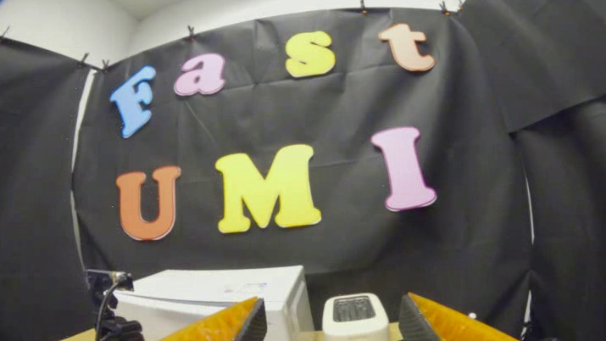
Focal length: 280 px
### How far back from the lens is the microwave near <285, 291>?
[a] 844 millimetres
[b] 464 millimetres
[b]

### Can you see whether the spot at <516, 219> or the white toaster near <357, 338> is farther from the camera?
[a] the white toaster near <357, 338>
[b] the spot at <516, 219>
[b]

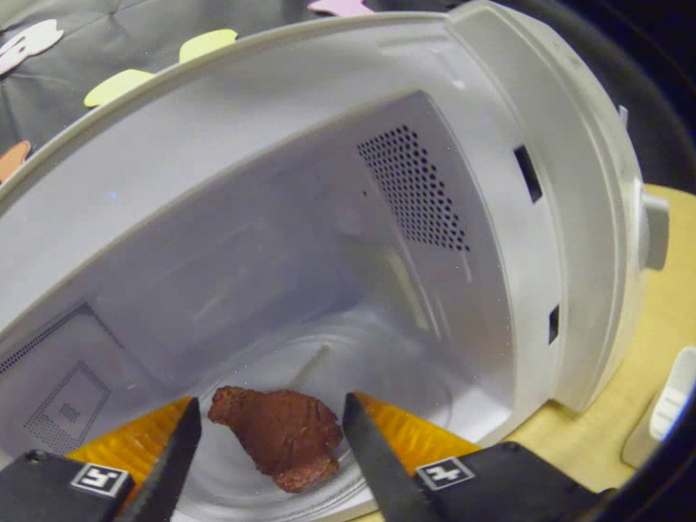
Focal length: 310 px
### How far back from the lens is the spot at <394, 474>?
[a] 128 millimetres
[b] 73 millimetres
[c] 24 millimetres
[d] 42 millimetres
[b]

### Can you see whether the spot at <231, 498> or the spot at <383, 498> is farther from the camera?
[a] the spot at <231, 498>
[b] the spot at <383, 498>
[a]

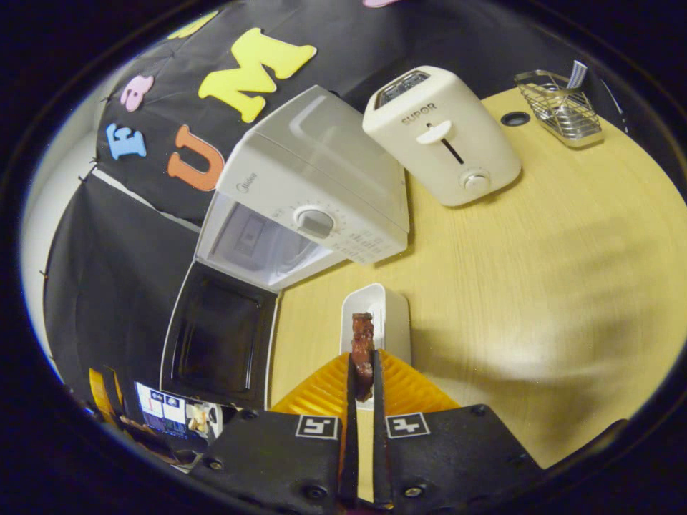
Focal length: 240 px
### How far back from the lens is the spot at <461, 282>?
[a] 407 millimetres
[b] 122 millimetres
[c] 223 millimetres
[c]

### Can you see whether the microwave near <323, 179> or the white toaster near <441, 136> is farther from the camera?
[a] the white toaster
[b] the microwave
[b]

